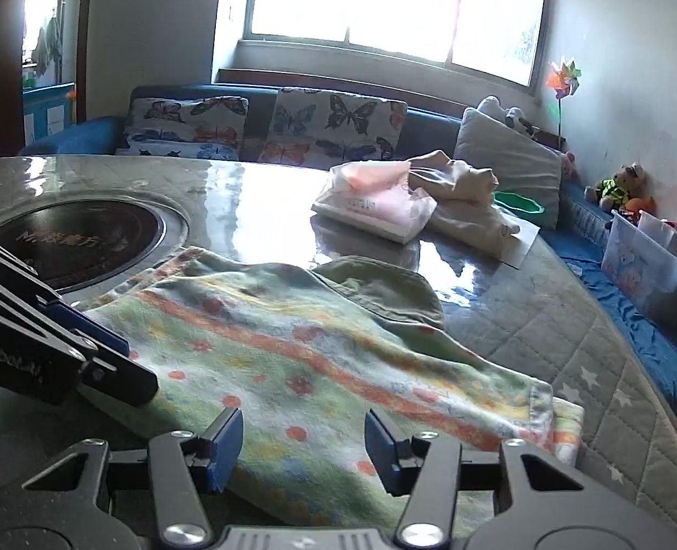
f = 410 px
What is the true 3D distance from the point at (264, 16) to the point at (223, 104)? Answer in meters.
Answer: 1.172 m.
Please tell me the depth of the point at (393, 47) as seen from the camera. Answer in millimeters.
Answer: 2502 mm.
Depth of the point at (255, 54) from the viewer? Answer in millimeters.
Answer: 2345 mm.
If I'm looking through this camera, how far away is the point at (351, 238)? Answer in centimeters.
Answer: 43.0 cm.
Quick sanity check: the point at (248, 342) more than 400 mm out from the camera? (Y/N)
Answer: N.
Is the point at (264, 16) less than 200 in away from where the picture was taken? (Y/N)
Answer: Y.
